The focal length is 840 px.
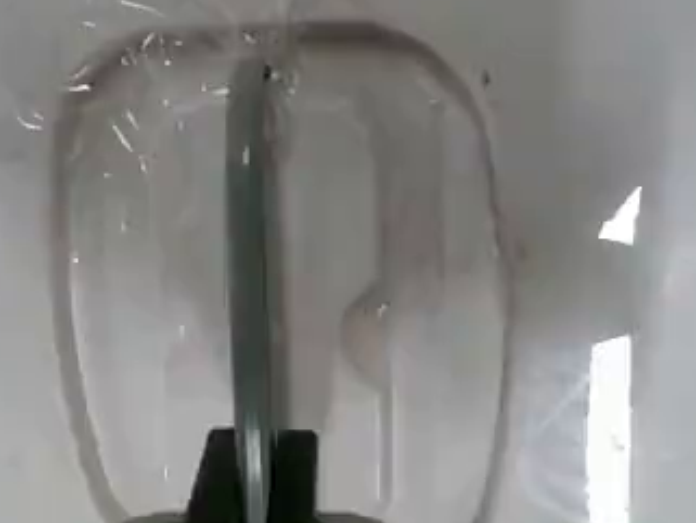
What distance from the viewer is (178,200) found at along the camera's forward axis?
0.677ft

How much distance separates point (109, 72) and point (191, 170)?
0.111 feet

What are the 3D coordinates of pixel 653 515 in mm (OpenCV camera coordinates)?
(75, 61, 215)

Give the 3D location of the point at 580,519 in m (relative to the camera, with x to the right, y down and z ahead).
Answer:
(0.057, 0.063, 0.217)

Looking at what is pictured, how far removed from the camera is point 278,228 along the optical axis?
0.201 m

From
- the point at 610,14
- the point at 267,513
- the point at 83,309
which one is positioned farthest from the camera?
the point at 83,309

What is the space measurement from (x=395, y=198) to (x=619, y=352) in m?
0.066

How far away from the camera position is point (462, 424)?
8.43 inches

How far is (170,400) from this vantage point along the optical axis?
22.0cm

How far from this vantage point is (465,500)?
0.712 feet

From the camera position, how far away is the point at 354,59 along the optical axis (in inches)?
7.88

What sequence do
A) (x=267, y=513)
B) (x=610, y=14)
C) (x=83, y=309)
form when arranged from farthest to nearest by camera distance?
(x=83, y=309)
(x=610, y=14)
(x=267, y=513)

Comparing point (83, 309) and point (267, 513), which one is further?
point (83, 309)

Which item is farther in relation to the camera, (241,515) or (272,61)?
(272,61)

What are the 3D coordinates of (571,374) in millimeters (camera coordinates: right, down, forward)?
(54, 27, 212)

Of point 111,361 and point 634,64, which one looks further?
point 111,361

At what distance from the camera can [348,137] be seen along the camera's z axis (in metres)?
0.200

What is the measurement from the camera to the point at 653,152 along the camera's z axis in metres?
0.196

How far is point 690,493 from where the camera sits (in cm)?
21.3

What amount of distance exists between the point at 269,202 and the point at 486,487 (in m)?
0.089

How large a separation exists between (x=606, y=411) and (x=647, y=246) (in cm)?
4.2

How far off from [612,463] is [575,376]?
0.024 metres

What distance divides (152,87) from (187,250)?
42 mm
